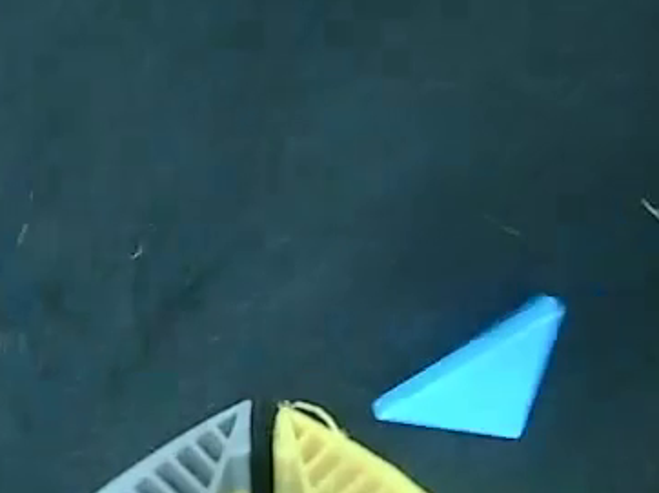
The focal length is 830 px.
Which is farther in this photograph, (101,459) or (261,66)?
(101,459)

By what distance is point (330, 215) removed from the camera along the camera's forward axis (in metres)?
0.177

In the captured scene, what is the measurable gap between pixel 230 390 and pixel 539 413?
0.237ft

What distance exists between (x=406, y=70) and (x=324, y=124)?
0.020 meters

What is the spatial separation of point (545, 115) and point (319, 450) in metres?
0.089

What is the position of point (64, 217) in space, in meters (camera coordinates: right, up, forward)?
(-0.056, 0.006, 0.175)

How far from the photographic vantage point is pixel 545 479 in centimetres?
19.8

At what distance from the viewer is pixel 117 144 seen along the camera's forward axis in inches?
6.75

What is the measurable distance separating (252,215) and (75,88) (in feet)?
0.143

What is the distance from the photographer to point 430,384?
0.604ft

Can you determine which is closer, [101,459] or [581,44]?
[581,44]

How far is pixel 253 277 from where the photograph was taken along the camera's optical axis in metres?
0.180

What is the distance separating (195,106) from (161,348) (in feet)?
0.178

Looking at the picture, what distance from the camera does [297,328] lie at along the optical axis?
184 mm

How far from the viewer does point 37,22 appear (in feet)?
0.540

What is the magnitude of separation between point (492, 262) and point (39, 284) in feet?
0.325

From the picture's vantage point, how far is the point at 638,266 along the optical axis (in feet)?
0.603

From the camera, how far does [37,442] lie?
0.189 m

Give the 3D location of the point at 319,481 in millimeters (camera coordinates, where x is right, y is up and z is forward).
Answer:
(-1, -33, 115)

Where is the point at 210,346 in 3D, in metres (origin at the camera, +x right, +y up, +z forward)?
(-0.027, -0.022, 0.184)
